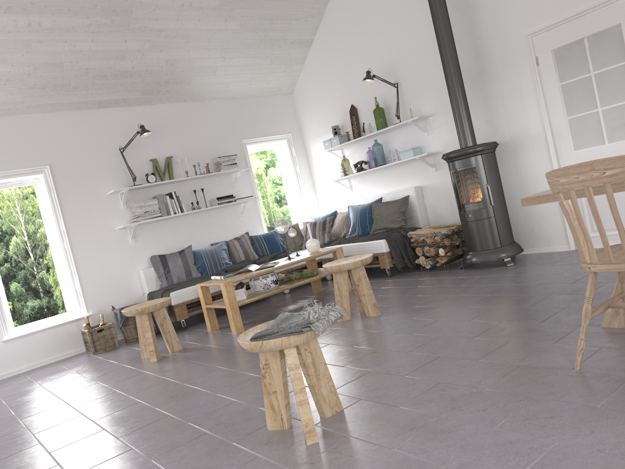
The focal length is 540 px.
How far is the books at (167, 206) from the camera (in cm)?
649.3
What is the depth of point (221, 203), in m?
6.961
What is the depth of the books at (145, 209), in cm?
640.4
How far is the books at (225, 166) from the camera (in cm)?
705.3
